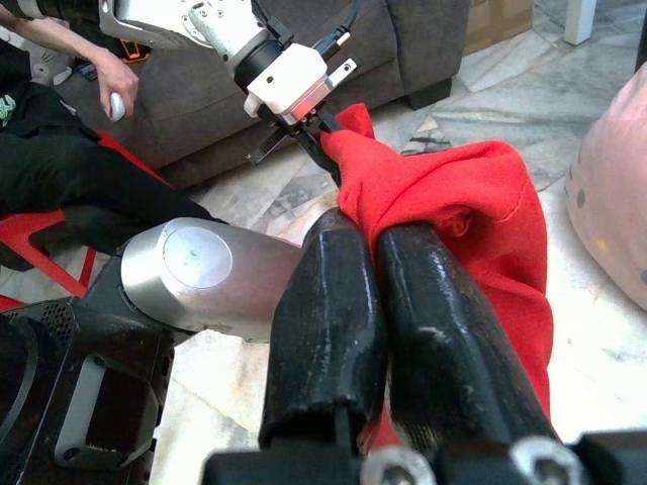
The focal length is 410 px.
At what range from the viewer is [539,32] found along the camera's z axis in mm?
1217

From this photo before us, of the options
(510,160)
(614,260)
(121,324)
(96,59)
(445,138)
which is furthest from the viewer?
(445,138)

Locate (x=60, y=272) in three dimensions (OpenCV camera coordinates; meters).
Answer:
(-0.717, 0.107, 1.110)

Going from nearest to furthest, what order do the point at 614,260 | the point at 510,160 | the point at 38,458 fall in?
the point at 510,160 → the point at 38,458 → the point at 614,260

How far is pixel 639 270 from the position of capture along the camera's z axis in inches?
25.95

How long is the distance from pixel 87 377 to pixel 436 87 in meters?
1.155

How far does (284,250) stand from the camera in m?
0.344

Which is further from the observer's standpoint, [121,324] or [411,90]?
[411,90]

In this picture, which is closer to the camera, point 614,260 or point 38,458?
point 38,458

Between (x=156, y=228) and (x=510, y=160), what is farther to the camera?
(x=156, y=228)

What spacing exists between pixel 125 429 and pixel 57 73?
54.02 inches

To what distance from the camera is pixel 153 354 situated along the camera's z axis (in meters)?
0.268

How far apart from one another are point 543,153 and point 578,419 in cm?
59.5

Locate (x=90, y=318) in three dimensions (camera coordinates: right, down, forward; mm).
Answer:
(-136, 50, 238)

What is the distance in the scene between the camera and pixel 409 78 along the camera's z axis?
3.633 feet

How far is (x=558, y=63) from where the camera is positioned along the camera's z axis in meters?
1.120

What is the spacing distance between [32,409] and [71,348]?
0.109 ft

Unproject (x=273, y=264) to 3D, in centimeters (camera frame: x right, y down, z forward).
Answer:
(-4.0, 2.5, 32.7)

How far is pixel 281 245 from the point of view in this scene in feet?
1.143

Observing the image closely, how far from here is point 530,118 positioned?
1.045 metres

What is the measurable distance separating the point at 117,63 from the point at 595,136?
38.18 inches

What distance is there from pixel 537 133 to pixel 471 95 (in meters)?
0.243

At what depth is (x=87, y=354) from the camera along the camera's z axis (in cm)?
22.3
